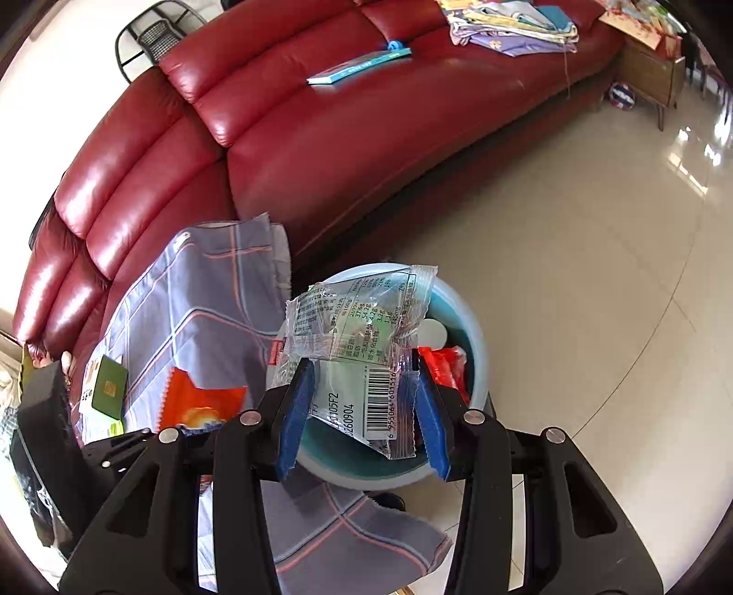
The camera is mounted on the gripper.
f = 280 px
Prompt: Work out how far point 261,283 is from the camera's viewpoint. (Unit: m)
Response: 0.471

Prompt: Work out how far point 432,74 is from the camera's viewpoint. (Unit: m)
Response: 0.488

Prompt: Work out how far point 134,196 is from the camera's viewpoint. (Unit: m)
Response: 0.704

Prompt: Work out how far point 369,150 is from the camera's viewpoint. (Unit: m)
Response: 0.464

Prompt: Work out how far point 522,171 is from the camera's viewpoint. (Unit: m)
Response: 0.773

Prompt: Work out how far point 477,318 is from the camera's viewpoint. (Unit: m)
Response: 0.654

